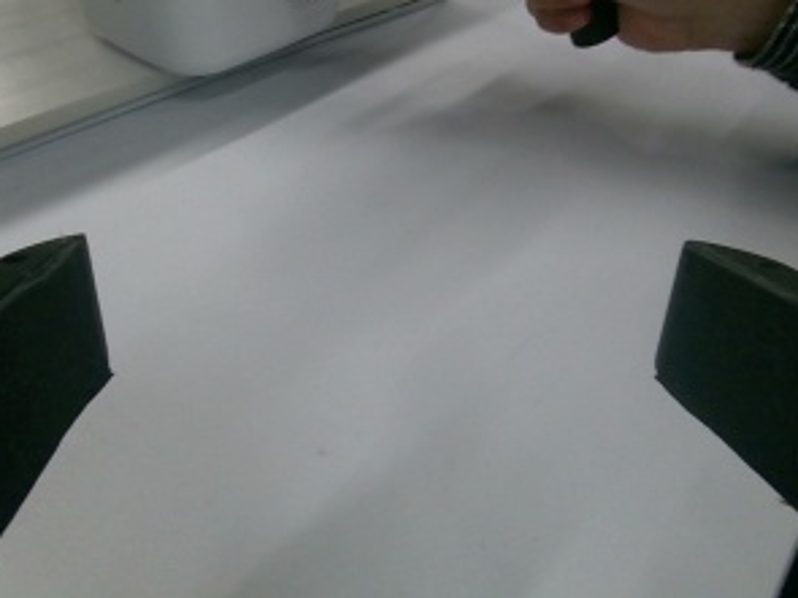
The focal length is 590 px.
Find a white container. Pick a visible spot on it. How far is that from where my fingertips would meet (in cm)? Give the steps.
Where the fingertips would meet: at (394, 307), depth ≈ 11.2 cm
White container: at (198, 9), depth ≈ 25.4 cm
Ahead = object depth - fingertip depth = 25.4 - 11.2 = 14.2 cm
Right of the fingertips ≈ -7.1 cm
Down from the fingertips ≈ -12.1 cm
Total distance = √(ahead² + right² + down²) = √(14.2² + (-7.1)² + (-12.1)²) = 20.0 cm
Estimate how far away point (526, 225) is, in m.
0.238
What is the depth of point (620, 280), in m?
0.217
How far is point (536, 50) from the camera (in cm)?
35.8
